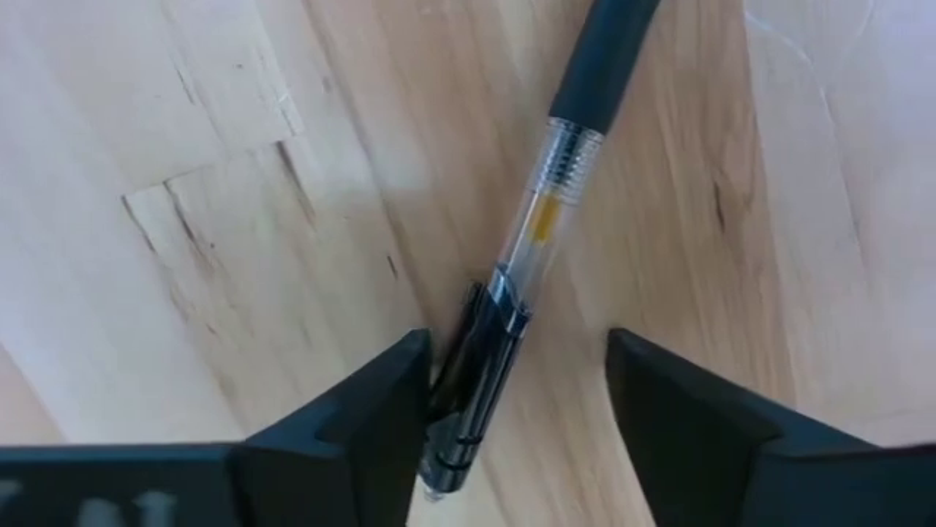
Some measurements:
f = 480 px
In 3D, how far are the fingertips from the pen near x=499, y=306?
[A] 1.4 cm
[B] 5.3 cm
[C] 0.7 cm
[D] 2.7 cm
D
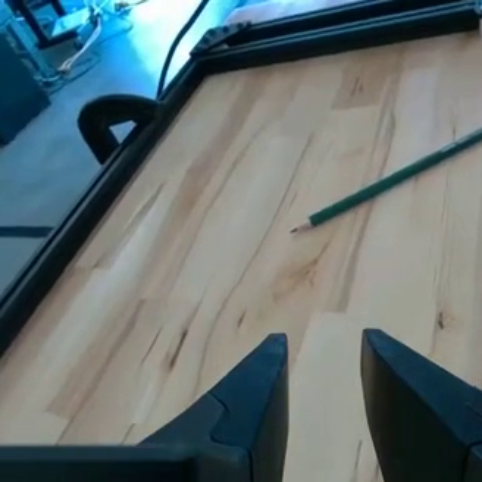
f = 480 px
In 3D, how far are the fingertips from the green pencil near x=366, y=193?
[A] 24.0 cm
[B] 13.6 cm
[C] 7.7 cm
A
